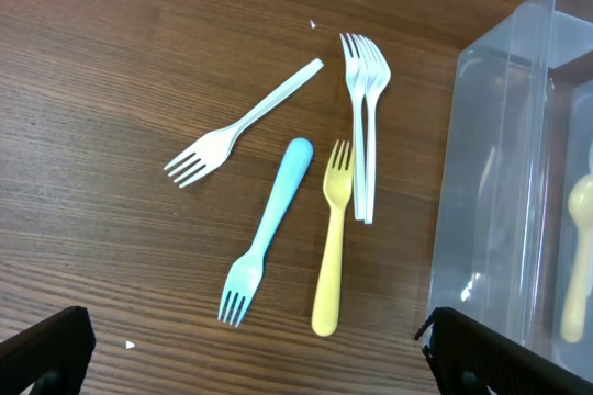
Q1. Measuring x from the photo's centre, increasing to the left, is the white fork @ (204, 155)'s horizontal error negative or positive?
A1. Positive.

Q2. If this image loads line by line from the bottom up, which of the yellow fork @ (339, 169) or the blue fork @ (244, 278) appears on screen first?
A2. The blue fork.

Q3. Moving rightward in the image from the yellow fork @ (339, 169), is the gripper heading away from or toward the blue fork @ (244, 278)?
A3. Away from.

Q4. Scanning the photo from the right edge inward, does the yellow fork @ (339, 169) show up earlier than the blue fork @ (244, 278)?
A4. Yes.

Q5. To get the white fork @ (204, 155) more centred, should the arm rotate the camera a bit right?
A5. No.

